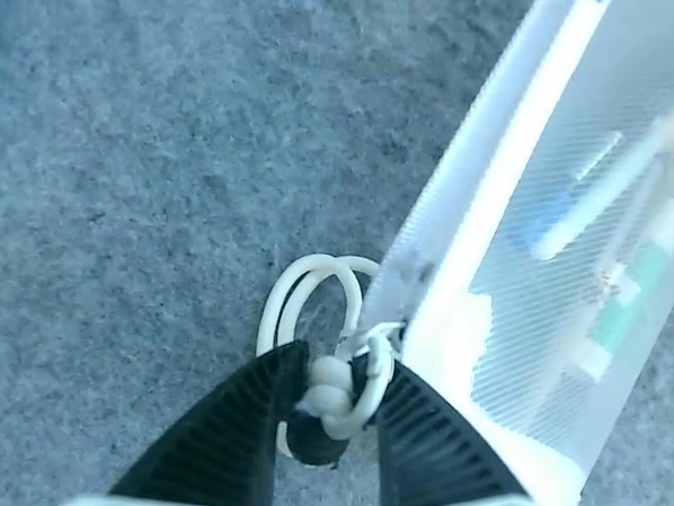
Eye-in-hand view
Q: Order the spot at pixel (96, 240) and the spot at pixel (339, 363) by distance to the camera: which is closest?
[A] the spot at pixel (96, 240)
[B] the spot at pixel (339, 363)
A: [B] the spot at pixel (339, 363)
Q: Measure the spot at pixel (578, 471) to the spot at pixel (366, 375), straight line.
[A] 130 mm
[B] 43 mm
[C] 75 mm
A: [A] 130 mm
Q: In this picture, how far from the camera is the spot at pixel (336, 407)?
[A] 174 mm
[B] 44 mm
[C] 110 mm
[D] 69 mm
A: [C] 110 mm
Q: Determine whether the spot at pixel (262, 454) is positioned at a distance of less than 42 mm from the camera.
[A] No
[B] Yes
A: [A] No
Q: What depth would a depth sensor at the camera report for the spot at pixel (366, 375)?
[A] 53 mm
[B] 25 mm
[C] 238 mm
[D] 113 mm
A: [D] 113 mm
